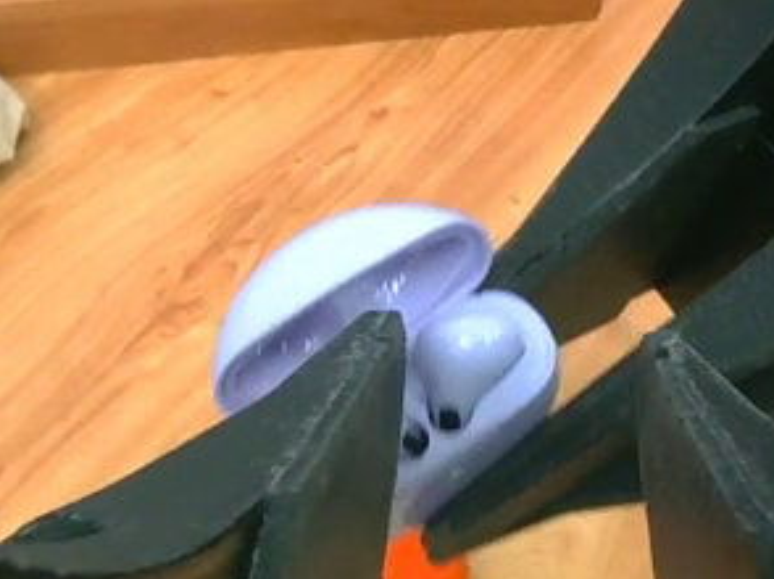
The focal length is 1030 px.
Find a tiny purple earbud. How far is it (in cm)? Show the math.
Location: (464, 353)
Endpoints: (426, 398), (495, 314)
Apparent span = √((495 - 426)² + (398 - 314)²) = 109 px
Real span ≈ 1.6 cm
Depth = focal length × real span / apparent span = 1030 × 1.6 / 109 = 15.1 cm
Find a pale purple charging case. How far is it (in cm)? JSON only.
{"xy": [406, 259], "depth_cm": 15.5}
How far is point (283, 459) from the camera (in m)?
0.092
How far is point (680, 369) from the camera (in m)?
0.121
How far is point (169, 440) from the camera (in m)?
0.405
